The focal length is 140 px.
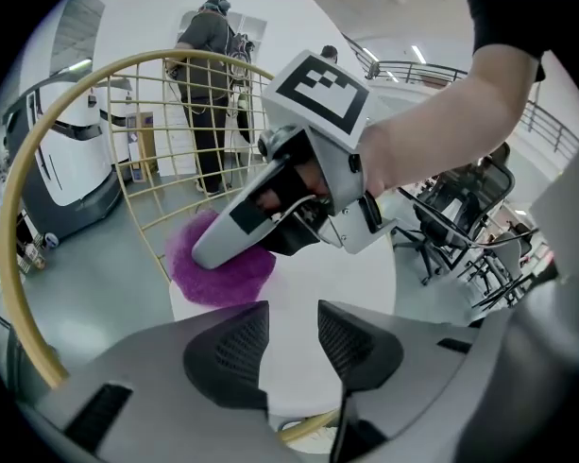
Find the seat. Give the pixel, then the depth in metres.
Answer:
(342,280), 0.211 metres

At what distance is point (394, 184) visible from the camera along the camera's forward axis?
4.87 inches

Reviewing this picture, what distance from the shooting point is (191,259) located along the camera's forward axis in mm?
121

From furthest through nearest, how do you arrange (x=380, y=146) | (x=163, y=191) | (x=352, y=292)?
1. (x=163, y=191)
2. (x=352, y=292)
3. (x=380, y=146)

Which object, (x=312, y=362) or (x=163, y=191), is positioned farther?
(x=163, y=191)

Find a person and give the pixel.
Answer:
(208, 76)

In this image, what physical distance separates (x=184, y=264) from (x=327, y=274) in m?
0.189

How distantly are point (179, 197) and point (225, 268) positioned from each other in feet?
4.173

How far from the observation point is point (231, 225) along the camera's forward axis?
10.9cm

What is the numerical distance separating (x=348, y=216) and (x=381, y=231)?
0.138ft

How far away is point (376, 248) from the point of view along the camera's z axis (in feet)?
0.896

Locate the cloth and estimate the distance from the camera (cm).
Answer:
(221, 270), 12.8 cm

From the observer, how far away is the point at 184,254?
0.120 metres

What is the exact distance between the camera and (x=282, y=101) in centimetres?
8.1

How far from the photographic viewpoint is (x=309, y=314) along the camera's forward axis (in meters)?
0.166

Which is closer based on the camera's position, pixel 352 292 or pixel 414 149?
pixel 414 149

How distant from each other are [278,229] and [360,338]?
0.115 metres

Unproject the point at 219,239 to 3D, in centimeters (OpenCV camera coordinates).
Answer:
(-5.9, 0.7, 11.3)

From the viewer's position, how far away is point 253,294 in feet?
0.445

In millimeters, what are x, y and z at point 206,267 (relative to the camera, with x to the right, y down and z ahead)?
(-79, 34, 122)
